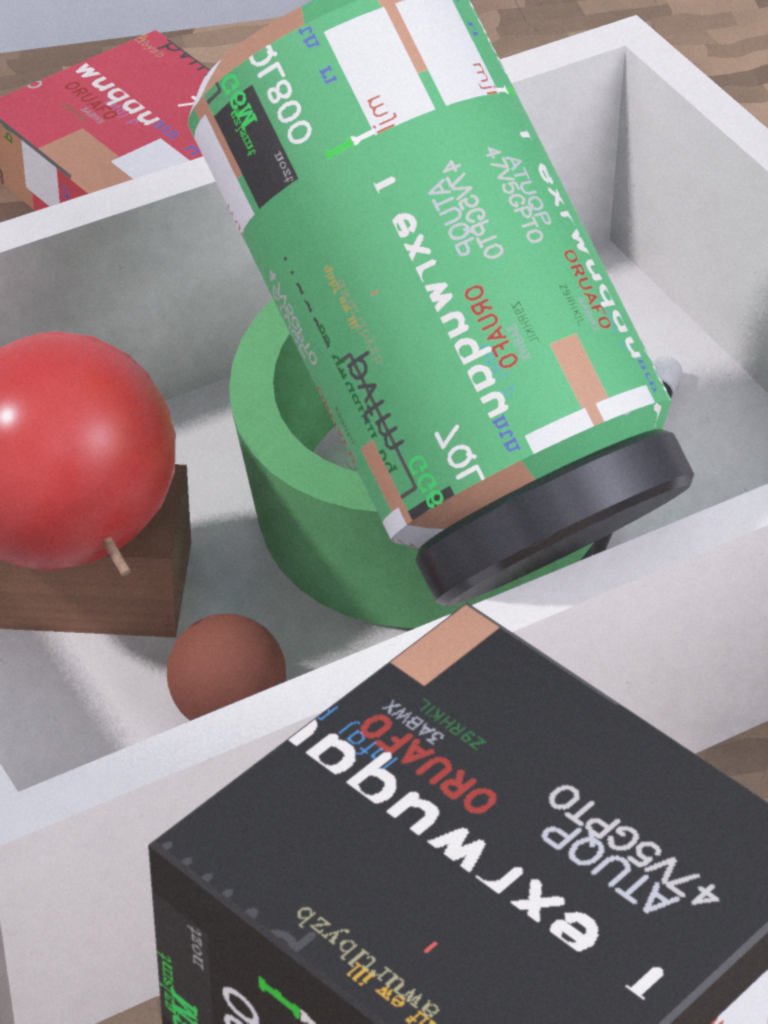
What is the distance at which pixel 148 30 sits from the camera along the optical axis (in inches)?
47.86

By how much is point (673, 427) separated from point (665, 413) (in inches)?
5.69

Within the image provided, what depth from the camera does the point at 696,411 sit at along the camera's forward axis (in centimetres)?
79.9

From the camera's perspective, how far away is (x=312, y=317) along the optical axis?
25.33 inches

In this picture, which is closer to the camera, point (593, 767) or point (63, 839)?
point (593, 767)

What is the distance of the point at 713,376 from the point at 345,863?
43.7cm

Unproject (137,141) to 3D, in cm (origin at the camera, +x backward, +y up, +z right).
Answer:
(-85.4, 11.5, -7.7)

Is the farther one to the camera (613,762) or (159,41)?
(159,41)

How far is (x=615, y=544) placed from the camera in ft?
2.49

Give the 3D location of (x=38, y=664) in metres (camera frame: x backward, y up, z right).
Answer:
(-0.724, -0.040, -0.091)

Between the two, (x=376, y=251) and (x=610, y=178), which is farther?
(x=610, y=178)

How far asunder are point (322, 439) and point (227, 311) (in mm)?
48

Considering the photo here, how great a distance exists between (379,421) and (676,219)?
212 millimetres

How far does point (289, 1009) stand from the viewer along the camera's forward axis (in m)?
0.39

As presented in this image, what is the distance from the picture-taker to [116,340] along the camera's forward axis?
777mm

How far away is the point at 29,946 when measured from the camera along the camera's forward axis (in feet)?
2.01

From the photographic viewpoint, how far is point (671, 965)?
1.256 feet
